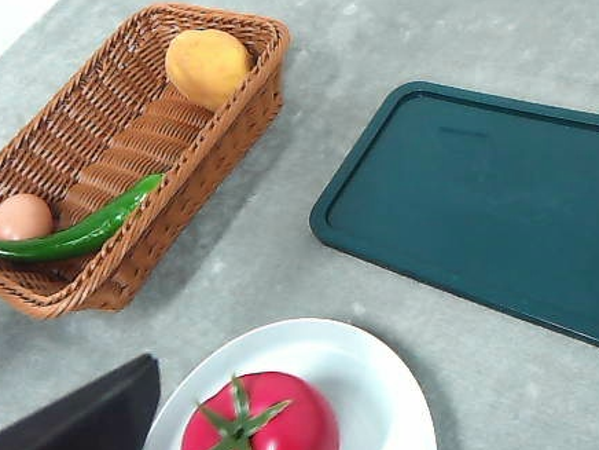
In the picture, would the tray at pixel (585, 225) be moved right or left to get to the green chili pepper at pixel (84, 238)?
Left.
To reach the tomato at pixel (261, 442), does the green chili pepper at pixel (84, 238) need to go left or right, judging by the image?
Right.
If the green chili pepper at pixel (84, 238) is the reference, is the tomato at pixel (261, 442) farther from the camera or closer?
Closer.
